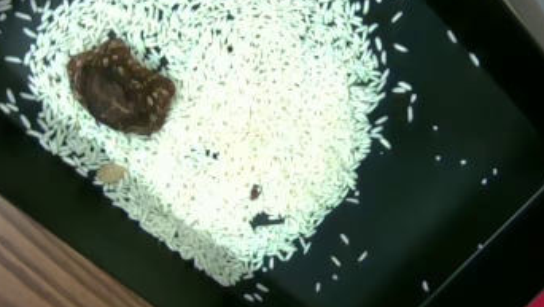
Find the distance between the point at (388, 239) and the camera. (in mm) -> It's roughly 261 mm from the lens.
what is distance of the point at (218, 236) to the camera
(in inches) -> It's about 9.9 in away.
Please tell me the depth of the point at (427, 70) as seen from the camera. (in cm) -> 24.1 cm or so.
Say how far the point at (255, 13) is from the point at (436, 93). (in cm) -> Close to 9.3 cm.
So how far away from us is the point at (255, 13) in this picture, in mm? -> The camera is 227 mm from the point at (255, 13).
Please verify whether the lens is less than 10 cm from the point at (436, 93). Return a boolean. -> false
